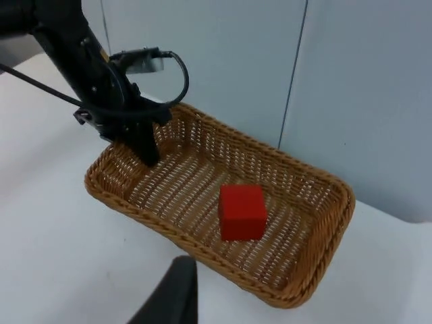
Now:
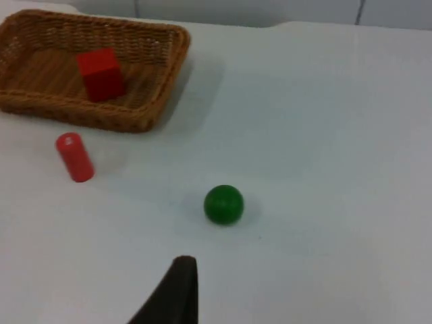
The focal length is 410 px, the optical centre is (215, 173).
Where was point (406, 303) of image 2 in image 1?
out of view
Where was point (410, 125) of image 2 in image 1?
out of view
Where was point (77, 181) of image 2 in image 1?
out of view
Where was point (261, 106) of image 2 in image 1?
out of view
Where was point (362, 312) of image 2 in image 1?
out of view
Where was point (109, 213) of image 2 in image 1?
out of view
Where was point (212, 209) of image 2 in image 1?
out of view
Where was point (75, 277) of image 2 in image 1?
out of view
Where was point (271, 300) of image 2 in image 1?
out of view
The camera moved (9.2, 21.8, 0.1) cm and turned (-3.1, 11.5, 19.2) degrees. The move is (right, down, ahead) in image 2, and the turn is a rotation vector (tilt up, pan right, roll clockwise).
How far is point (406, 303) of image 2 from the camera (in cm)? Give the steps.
In image 1: out of view, so can't triangulate
Depth ≈ 39.6 cm
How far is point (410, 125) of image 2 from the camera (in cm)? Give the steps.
In image 1: out of view, so can't triangulate
Depth ≈ 54.9 cm
